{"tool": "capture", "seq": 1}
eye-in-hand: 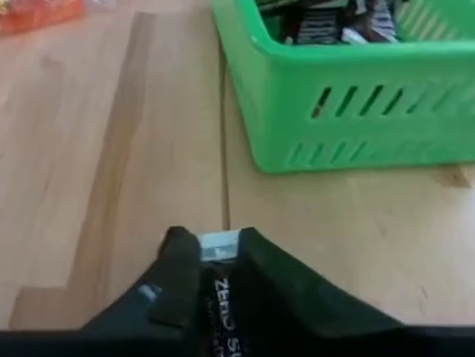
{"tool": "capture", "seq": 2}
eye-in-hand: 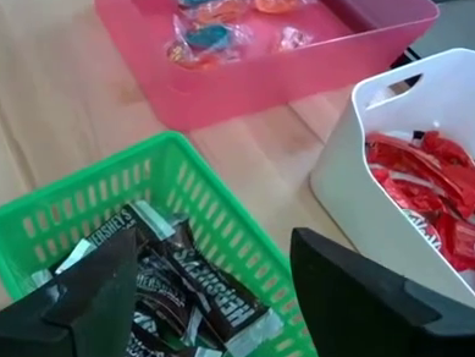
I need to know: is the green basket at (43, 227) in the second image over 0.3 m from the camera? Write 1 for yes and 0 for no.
0
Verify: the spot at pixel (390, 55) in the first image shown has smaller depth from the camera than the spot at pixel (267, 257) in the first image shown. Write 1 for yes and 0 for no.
0
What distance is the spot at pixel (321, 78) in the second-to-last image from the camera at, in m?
about 0.128 m
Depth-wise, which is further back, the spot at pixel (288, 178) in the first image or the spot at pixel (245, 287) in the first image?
the spot at pixel (288, 178) in the first image
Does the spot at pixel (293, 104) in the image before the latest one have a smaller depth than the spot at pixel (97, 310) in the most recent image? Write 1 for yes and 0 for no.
0
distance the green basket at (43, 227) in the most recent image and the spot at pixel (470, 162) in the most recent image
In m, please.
about 0.298 m
